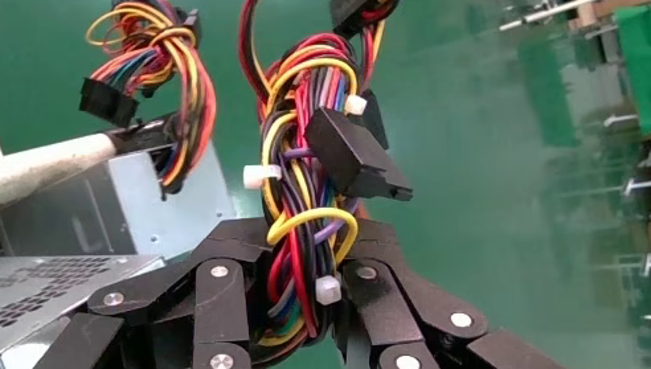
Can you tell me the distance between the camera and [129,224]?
31.1 centimetres

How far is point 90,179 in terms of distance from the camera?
1.050 feet

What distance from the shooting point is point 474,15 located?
12.913 ft

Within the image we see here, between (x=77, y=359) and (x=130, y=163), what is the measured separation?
0.799 ft

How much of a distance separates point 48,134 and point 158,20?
4.161 feet

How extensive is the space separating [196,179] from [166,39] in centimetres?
9.3

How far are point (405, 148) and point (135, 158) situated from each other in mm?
2692

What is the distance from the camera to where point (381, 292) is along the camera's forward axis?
113 millimetres

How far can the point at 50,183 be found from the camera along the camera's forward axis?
0.338m

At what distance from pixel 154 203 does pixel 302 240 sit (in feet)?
0.723

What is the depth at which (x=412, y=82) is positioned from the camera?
10.205 feet

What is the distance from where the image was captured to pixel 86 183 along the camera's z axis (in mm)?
323

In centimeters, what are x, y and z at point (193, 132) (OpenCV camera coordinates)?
(-8.0, -3.1, 34.4)

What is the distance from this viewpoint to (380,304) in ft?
0.356

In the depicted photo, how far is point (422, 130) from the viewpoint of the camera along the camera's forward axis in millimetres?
3142

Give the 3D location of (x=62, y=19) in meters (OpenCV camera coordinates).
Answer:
(-0.731, -0.461, 1.547)

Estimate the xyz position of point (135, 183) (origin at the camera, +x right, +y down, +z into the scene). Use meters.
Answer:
(-0.107, -0.001, 0.317)

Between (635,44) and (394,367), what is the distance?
272.77 inches
